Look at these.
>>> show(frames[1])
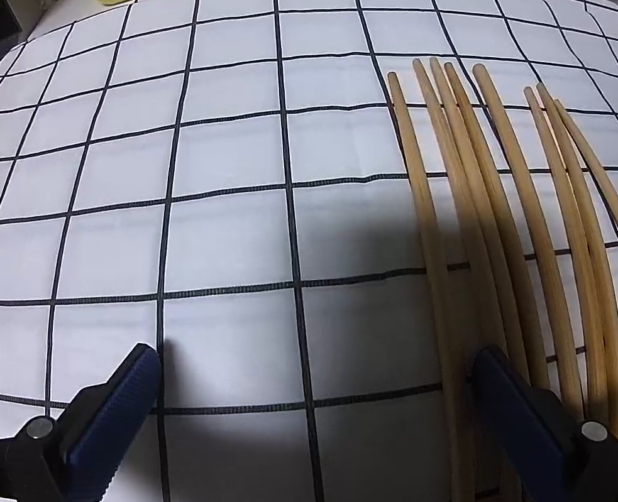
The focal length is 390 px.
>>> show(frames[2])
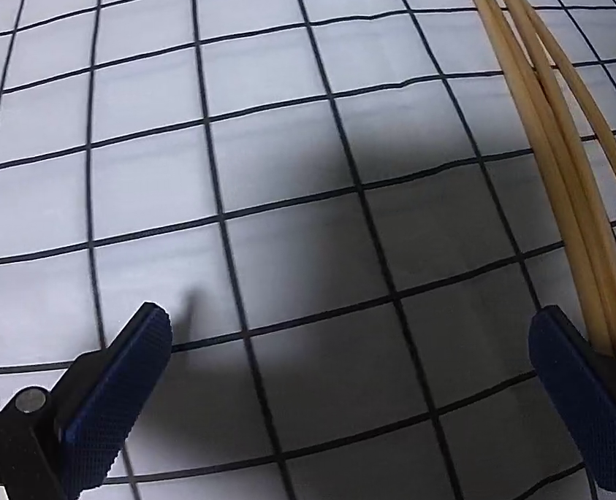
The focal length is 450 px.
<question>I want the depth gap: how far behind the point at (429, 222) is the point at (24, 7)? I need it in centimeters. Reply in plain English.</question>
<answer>Around 2.4 centimeters deeper.</answer>
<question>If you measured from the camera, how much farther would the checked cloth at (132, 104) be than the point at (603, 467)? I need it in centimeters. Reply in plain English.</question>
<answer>It's 9.2 centimeters farther away.</answer>
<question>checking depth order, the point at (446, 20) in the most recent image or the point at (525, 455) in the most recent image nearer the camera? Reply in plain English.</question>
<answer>The point at (525, 455) in the most recent image is closer.</answer>
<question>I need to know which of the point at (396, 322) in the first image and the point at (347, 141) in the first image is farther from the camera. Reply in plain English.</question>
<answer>The point at (347, 141) in the first image sits farther back.</answer>
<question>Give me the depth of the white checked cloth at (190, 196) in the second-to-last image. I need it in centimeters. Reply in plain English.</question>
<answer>Somewhere near 14.2 centimeters.</answer>
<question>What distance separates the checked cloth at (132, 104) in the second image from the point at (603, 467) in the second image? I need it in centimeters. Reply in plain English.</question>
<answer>Around 18.4 centimeters.</answer>
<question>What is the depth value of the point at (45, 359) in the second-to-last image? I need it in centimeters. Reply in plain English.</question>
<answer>The depth is 11.4 centimeters.</answer>
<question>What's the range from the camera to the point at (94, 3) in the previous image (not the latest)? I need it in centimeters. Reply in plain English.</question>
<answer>It's about 23.0 centimeters away.</answer>
